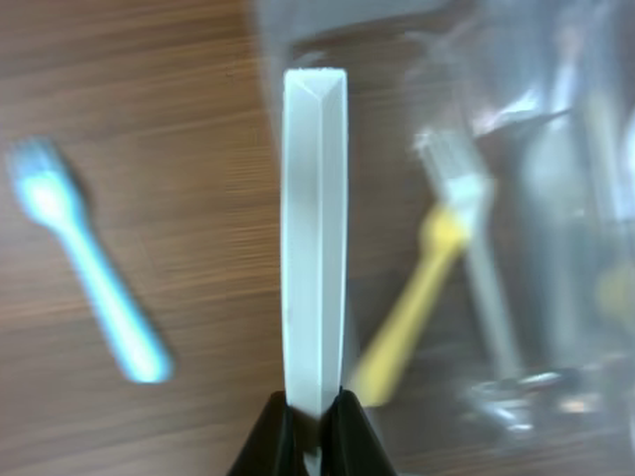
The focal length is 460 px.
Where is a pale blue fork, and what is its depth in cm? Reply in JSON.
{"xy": [46, 190], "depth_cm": 25.6}
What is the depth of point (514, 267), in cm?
29.7
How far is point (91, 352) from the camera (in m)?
0.274
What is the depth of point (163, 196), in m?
0.270
